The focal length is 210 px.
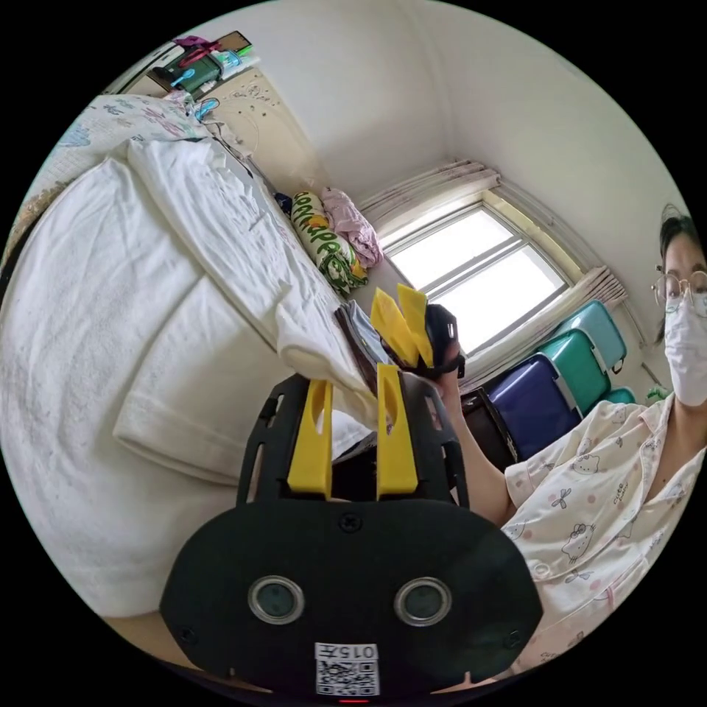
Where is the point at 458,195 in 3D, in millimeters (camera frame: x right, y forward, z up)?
(1261, 1844, 2017)

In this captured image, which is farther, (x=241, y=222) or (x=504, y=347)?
(x=504, y=347)

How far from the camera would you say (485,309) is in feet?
5.953

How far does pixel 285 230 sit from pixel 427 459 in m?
1.306

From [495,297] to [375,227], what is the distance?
58.84 inches

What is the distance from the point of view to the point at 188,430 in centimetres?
9.5

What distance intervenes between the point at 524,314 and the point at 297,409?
2.375 metres

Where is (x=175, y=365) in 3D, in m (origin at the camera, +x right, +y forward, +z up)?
(-0.118, 0.106, -0.003)

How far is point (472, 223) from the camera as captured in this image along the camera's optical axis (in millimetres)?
2066

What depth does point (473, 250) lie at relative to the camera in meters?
1.981

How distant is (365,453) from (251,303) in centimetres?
92.4

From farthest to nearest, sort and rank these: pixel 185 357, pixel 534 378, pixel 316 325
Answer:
1. pixel 534 378
2. pixel 316 325
3. pixel 185 357

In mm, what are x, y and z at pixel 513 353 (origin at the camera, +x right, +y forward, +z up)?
(1157, 1248, 63)

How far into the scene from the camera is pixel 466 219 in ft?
6.897

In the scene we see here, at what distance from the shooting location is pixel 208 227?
21.8 cm

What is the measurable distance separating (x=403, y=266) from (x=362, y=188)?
1250 millimetres

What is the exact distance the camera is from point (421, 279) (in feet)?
6.925

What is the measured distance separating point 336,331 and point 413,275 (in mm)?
1823

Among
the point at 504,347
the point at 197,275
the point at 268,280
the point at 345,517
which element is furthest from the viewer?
the point at 504,347

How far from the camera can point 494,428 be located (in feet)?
2.564

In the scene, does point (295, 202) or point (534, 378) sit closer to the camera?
point (534, 378)

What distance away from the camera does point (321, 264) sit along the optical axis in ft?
4.951

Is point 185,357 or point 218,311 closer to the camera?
point 185,357
